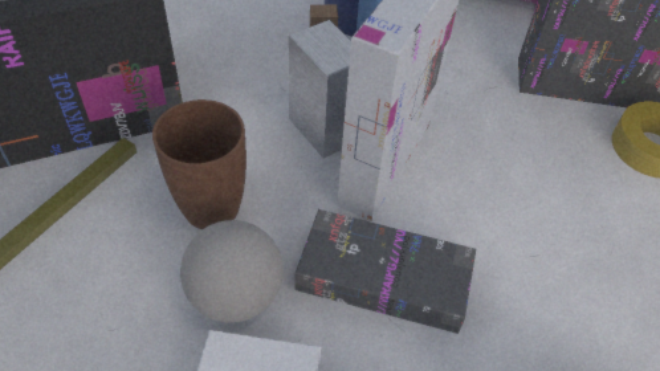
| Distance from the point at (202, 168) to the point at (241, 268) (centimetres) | 6.0 |
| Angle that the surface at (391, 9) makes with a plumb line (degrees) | 90 |
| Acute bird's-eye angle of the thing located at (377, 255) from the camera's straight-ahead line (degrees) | 77 |
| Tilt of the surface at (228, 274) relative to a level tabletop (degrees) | 35 |
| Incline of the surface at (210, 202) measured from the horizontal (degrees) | 85 |
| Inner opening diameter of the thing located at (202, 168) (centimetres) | 4.8 |
